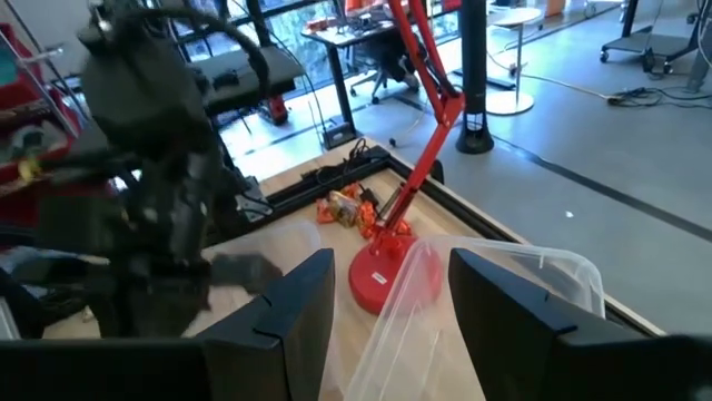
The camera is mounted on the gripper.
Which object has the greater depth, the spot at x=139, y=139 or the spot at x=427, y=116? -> The spot at x=427, y=116
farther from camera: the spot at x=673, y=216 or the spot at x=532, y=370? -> The spot at x=673, y=216
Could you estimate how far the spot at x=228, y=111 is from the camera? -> 1118 mm
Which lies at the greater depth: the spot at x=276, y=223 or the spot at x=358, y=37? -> The spot at x=358, y=37
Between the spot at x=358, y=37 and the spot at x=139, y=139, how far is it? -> 2404 mm
